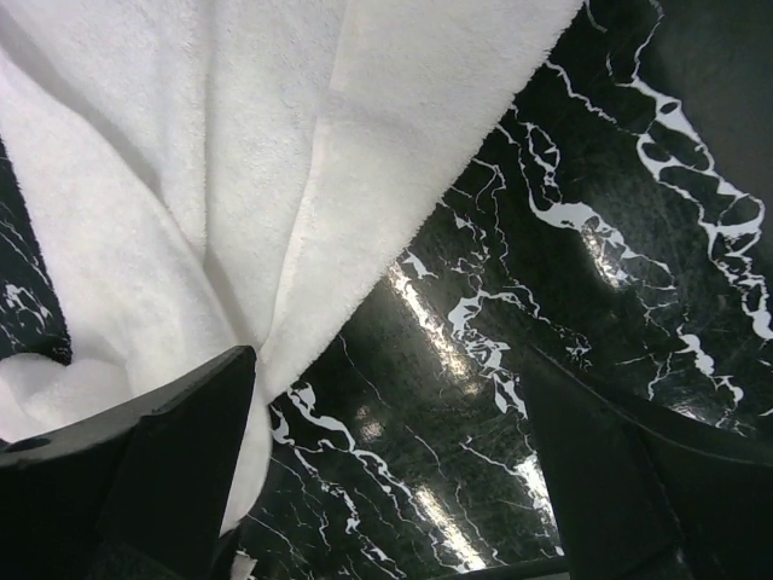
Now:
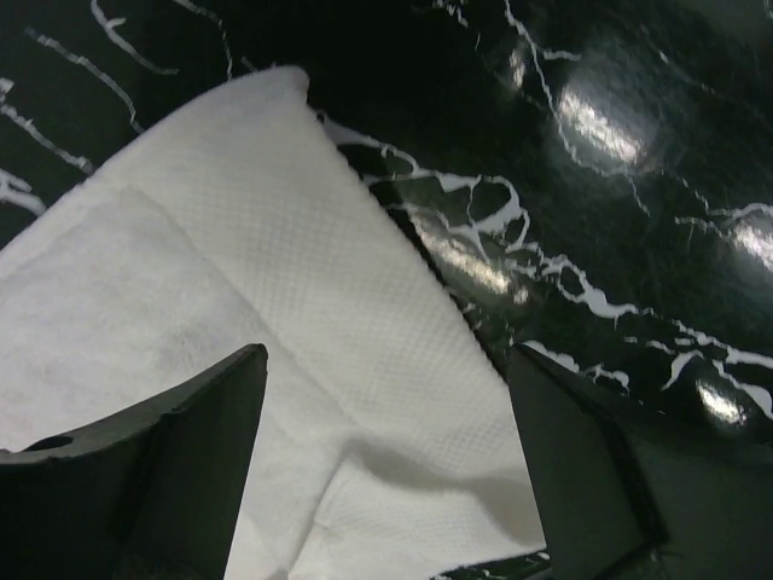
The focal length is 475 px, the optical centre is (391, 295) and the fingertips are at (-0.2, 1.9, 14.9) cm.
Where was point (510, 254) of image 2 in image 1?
[726, 259]
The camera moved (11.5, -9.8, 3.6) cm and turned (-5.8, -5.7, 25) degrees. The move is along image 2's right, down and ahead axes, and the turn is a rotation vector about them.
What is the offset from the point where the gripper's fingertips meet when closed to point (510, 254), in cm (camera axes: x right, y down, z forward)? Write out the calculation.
In image 1: (726, 259)
Lens distortion: small
Without the rotation = (726, 259) rotated by (5.8, 5.7, -25) degrees = (748, 42)
Disparity in x = 748 - 510 = 238 px
Pixels from centre = 748 - 391 = 357 px
Depth = (focal length * move right - pixels from centre * move ahead) / disparity = (475 * 11.5 - 357 * 3.6) / 238 = (5462.5 - 1285.2) / 238 = 4177.3 / 238 = 17.6 cm
Right of the camera = (x - centre x) * depth / focal length = (510 - 391) * 17.6 / 475 = 4.4 cm
Down from the camera = (y - centre y) * depth / focal length = (254 - 295) * 17.6 / 475 = -1.5 cm
From the fingertips = (right, down, depth) - fingertips = (4.4, -1.5, 17.6) - (-0.2, 1.9, 14.9) = (4.6, -3.4, 2.7) cm
Between the fingers? no
